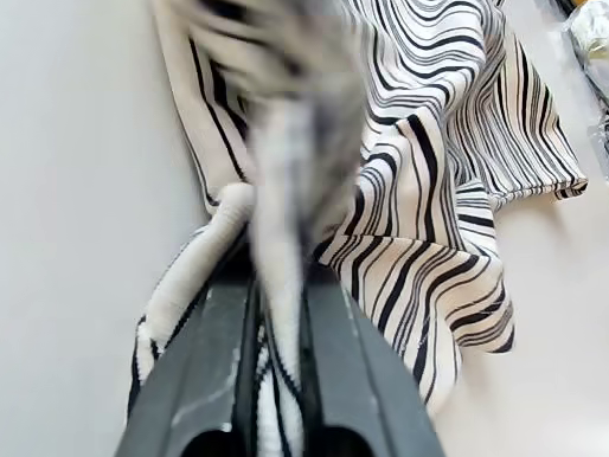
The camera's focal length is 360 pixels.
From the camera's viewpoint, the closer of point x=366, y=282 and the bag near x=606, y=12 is point x=366, y=282.
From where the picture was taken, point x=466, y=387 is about 166 millimetres away.
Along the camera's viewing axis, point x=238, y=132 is 97 millimetres out.
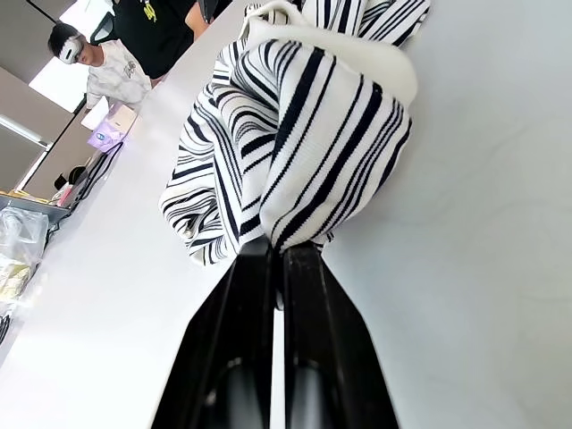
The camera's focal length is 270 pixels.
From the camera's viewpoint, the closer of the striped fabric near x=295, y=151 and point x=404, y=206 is the striped fabric near x=295, y=151.
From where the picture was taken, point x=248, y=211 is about 90 millimetres away.
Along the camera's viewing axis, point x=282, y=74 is 88 millimetres out.
